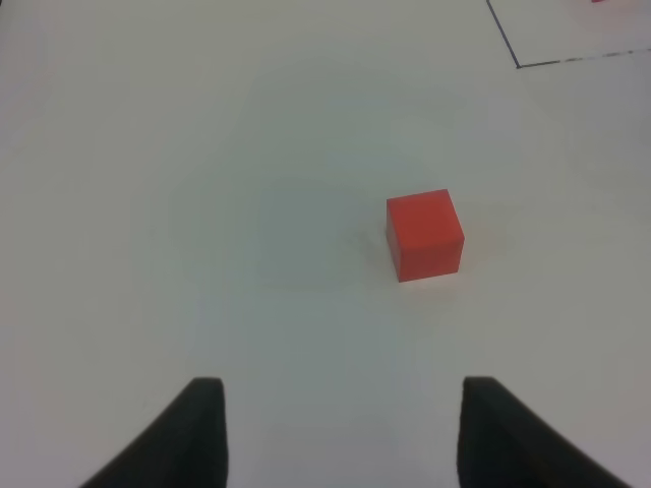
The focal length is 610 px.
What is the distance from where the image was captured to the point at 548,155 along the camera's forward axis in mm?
450

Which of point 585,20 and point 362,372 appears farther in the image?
point 585,20

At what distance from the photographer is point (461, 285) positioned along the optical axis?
0.39 meters

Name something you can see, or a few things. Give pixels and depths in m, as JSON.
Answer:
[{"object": "red cube", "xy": [424, 234], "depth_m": 0.363}]

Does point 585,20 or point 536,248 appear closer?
point 536,248

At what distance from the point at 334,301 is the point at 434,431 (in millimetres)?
99

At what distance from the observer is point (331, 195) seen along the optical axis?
436 millimetres

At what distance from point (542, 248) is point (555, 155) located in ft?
0.28

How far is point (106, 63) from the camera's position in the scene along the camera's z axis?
1.744 feet

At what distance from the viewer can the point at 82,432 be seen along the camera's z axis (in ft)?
1.13

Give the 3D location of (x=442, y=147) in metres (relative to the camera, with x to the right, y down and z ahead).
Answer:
(0.083, -0.074, 0.459)

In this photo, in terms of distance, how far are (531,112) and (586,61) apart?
0.08m

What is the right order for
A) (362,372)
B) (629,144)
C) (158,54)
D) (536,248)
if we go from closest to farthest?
(362,372) → (536,248) → (629,144) → (158,54)

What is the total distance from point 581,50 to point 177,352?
15.92 inches

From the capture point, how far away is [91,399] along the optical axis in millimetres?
355

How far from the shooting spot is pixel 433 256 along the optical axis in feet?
1.21

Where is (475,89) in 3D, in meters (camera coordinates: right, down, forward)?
(0.115, -0.126, 0.495)

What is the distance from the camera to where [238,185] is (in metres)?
0.45
